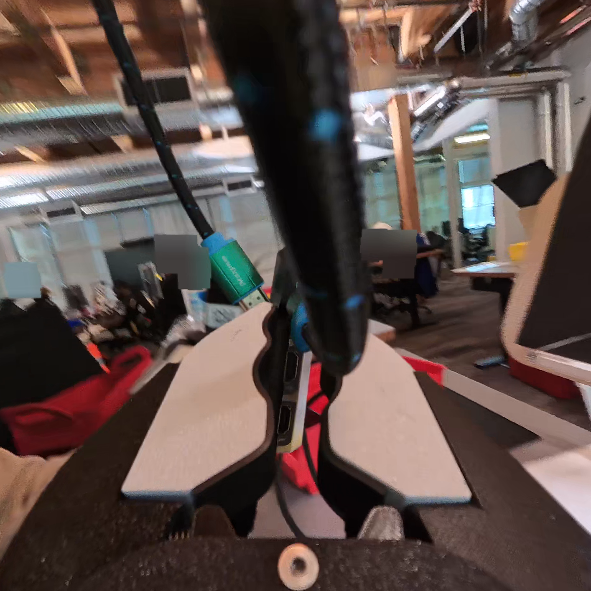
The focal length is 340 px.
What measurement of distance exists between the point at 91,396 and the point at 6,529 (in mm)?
925

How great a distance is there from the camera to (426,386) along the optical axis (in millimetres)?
86

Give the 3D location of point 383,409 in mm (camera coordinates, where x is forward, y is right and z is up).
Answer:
(79, 22, -28)

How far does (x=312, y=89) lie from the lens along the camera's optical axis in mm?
42

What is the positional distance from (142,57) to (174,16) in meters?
1.00

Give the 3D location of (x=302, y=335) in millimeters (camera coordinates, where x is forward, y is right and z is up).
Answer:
(126, 3, -16)

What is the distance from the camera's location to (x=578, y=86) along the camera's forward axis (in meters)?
4.27

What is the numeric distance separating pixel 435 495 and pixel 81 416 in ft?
3.17

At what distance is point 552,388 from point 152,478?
233.0 cm

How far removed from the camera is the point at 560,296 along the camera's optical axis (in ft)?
1.24

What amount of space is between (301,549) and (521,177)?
86.02 inches

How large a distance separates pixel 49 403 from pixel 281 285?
48.40 inches

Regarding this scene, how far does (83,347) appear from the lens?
4.216 feet

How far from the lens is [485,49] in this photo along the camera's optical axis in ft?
13.80

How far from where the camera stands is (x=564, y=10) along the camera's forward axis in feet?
12.22

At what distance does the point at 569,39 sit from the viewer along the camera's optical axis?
4267mm

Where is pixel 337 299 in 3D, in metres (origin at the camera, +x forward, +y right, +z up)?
(0.060, 0.008, -0.001)

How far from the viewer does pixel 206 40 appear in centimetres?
359.0
